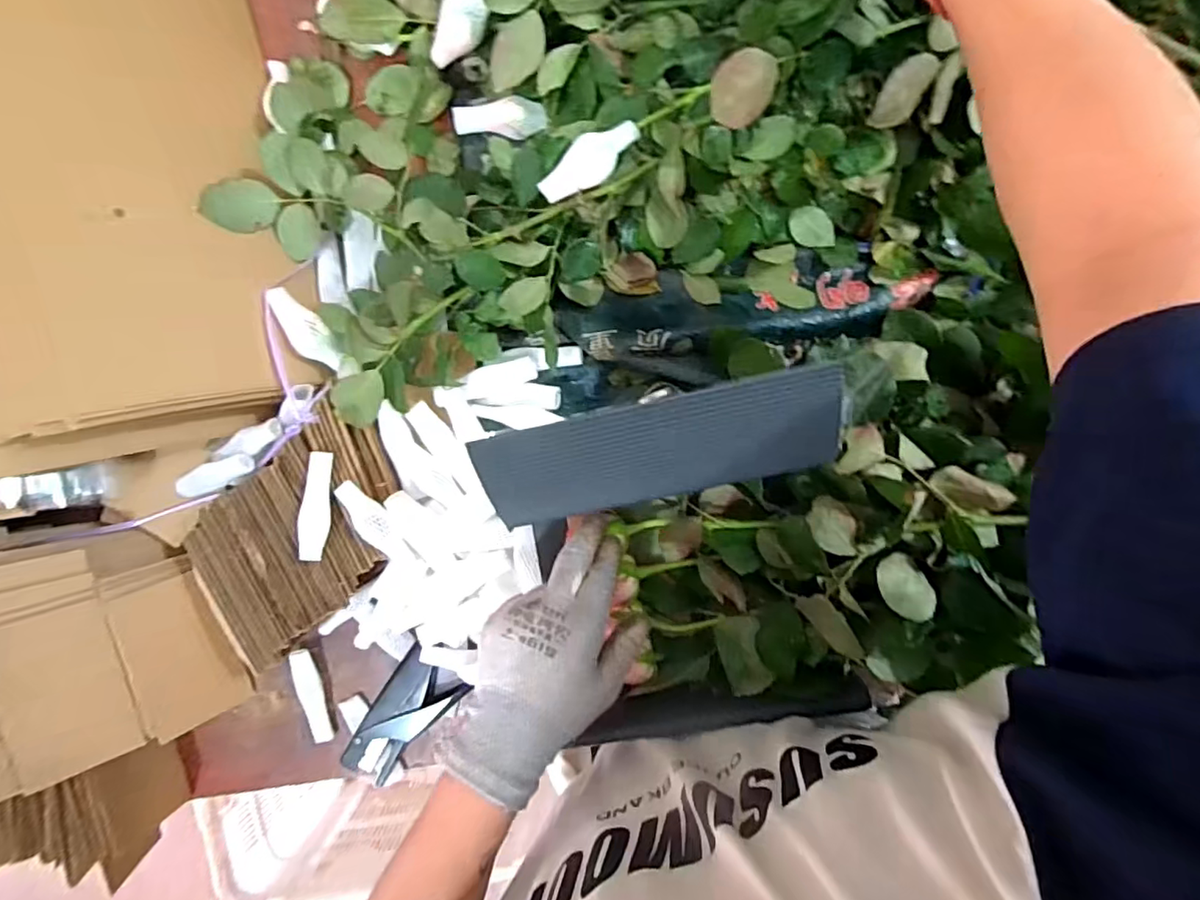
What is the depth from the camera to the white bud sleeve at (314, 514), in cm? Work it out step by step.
Opposite edges: (316, 451), (311, 562)
True size across the line of sight ≈ 9.5 cm
Apparent size = √((316 − 311)² + (562 − 451)²) = 111 px
Focal length ≈ 580 px
Depth = focal length × true size ÷ apparent size = 580 × 9.5 ÷ 111 = 49.6 cm
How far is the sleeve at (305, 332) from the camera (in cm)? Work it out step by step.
Opposite edges: (271, 288), (340, 377)
True size across the line of sight ≈ 9.6 cm
Apparent size = √((340 − 271)² + (377 − 288)²) = 113 px
Depth = focal length × true size ÷ apparent size = 580 × 9.6 ÷ 113 = 49.3 cm
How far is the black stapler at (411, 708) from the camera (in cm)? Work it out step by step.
Opposite edges: (440, 667), (349, 772)
True size across the line of sight ≈ 13.3 cm
Apparent size = √((440 − 349)² + (772 − 667)²) = 139 px
Depth = focal length × true size ÷ apparent size = 580 × 13.3 ÷ 139 = 55.5 cm
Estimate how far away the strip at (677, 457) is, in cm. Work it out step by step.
Opposite edges: (481, 483), (844, 407)
True size across the line of sight ≈ 21.6 cm
Apparent size = √((844 − 481)² + (483 − 407)²) = 371 px
Depth = focal length × true size ÷ apparent size = 580 × 21.6 ÷ 371 = 33.8 cm
